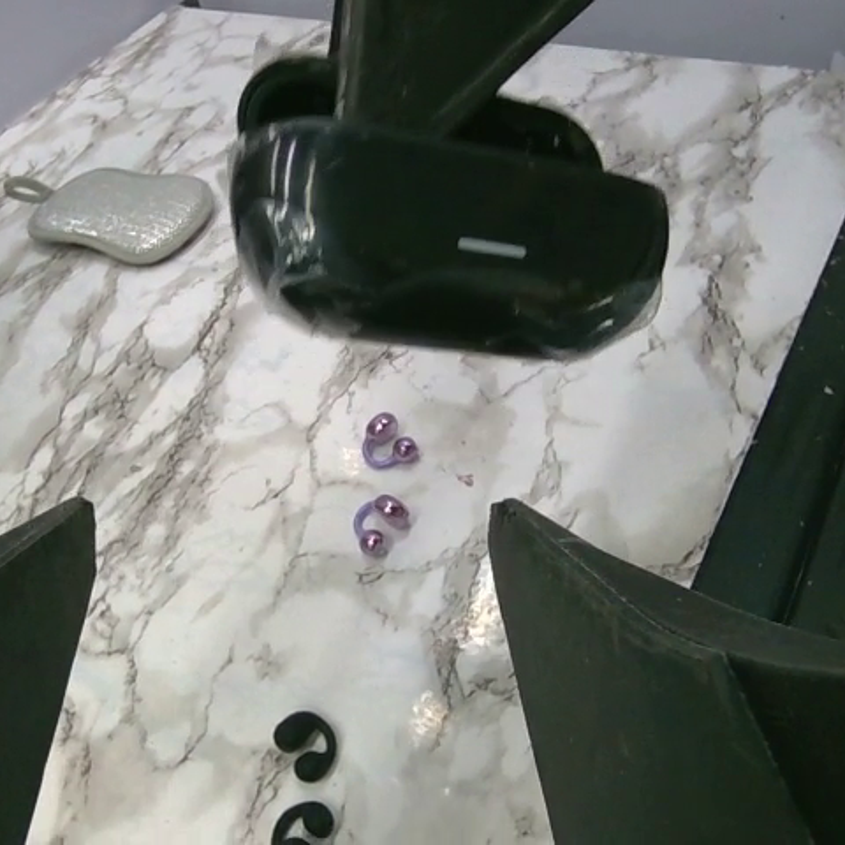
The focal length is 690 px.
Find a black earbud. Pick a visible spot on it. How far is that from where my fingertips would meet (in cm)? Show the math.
Where the fingertips would meet: pixel (292, 517), depth ≈ 14.9 cm
Black earbud: pixel (300, 729), depth ≈ 28.1 cm
Ahead = object depth - fingertip depth = 28.1 - 14.9 = 13.2 cm
Right of the fingertips ≈ -0.2 cm
Down from the fingertips ≈ 10.3 cm
Distance = √(ahead² + right² + down²) = √(13.2² + (-0.2)² + 10.3²) = 16.7 cm
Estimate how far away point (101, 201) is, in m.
0.529
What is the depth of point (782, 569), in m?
0.290
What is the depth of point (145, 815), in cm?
27.9
